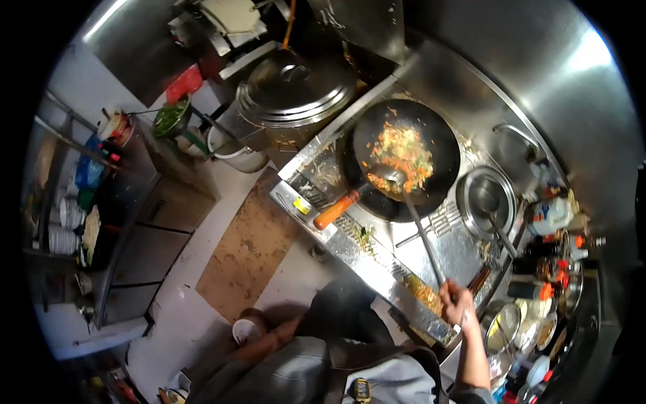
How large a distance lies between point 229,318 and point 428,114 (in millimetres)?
1933

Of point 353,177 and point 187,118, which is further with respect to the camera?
point 187,118

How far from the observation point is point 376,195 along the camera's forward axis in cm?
61.6

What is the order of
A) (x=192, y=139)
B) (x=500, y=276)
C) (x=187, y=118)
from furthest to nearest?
(x=192, y=139) → (x=187, y=118) → (x=500, y=276)

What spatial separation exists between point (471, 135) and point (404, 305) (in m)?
0.791

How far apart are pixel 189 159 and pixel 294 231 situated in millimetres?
1194

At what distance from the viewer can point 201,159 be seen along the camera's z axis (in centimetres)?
153.9

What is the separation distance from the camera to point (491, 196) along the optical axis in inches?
27.53

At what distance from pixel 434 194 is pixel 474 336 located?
1.527ft

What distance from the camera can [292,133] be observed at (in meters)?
0.785

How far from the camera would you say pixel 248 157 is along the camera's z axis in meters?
1.476

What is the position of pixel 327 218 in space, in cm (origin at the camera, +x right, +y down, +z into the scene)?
(-2.3, 1.3, 51.1)

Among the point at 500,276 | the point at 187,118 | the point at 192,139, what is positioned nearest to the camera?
the point at 500,276

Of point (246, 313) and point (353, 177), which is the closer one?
point (353, 177)

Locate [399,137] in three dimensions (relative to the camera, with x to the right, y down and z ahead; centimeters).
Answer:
(22.4, -26.9, 68.2)

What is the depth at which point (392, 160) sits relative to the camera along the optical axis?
69.8cm

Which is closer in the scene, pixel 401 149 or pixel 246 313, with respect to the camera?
pixel 401 149

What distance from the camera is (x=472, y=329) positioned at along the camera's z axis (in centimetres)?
30.3

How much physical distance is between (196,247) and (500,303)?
205.9cm

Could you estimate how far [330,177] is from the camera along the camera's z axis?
0.724m

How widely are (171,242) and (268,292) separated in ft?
2.869

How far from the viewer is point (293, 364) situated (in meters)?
0.219

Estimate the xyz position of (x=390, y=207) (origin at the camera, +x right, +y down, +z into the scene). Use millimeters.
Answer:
(165, -18, 628)
